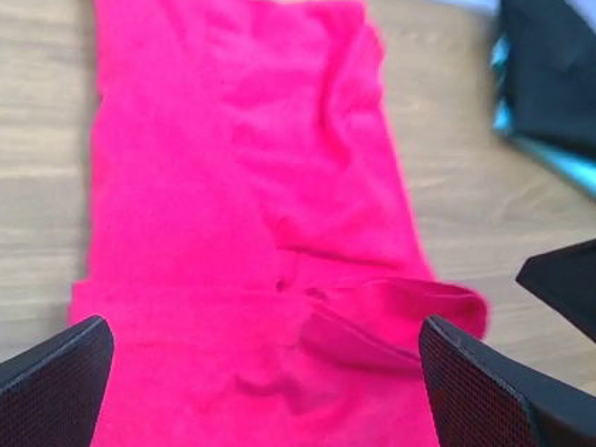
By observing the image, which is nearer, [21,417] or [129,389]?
[21,417]

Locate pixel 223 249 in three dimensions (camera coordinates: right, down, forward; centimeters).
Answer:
(-3.9, 1.3, 28.9)

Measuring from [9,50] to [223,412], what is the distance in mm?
234

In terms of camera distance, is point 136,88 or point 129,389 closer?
point 129,389

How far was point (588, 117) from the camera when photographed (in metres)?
0.49

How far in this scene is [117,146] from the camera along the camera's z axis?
0.29 m

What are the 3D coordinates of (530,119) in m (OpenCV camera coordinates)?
(0.194, -0.086, 0.473)

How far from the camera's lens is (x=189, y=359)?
0.26 metres

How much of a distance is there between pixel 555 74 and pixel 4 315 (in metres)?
0.48

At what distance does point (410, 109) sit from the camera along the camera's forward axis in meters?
0.46

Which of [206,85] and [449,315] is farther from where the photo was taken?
[206,85]

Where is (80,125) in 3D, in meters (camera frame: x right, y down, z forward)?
(-0.122, -0.055, 0.312)

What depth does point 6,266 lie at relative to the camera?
25.6cm

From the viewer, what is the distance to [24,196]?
0.909 ft

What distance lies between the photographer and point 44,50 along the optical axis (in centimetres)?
32.6

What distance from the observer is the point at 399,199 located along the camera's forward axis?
1.267 ft

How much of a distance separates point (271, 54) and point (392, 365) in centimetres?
22.5

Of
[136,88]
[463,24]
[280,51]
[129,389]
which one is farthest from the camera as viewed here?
[463,24]

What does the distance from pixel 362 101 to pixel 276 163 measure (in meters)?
0.11

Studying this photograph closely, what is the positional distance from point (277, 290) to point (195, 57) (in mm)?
159

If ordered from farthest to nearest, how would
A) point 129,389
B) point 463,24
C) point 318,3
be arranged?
point 463,24
point 318,3
point 129,389

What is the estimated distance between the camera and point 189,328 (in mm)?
260

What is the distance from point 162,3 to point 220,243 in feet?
0.56
